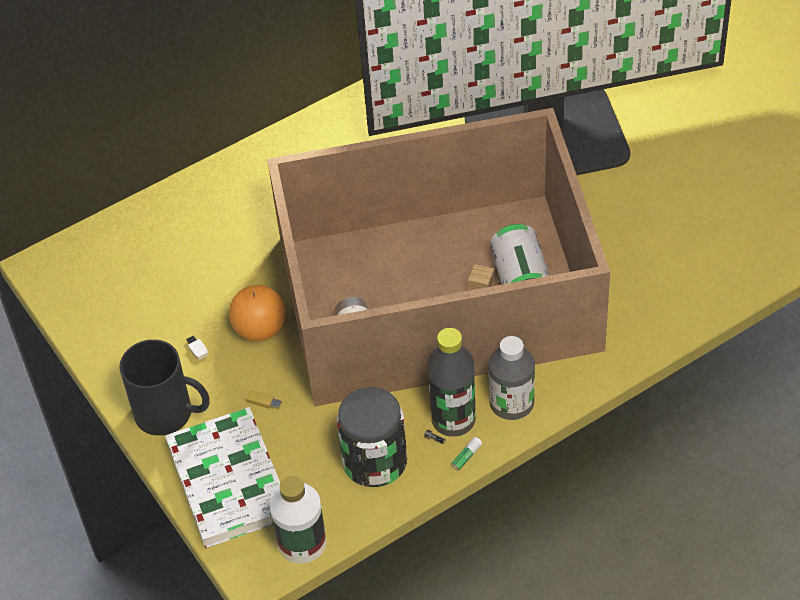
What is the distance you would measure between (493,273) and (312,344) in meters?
0.33

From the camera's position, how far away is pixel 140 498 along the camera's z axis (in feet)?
10.42

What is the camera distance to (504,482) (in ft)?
10.82

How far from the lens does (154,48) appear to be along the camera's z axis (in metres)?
2.47

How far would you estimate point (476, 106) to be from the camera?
8.453 ft

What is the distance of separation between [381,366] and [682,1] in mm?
675

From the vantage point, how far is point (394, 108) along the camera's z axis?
8.341 ft

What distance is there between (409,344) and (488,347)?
0.366 ft

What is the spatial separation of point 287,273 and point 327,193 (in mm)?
125

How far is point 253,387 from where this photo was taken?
2415mm

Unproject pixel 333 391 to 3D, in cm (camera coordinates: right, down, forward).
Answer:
(-8.8, 12.1, 237.2)

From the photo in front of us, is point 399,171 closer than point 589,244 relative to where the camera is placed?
No

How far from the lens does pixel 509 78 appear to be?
2.55 meters

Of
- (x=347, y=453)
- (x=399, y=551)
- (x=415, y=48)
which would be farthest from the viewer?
(x=399, y=551)

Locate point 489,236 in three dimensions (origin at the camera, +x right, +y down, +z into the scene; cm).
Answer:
(12.8, -9.0, 255.3)

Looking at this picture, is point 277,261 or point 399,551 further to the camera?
point 399,551

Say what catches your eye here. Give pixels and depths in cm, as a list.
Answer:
- plug (262,400): 238.8 cm
- book (225,476): 230.3 cm

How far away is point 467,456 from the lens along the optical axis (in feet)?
7.59
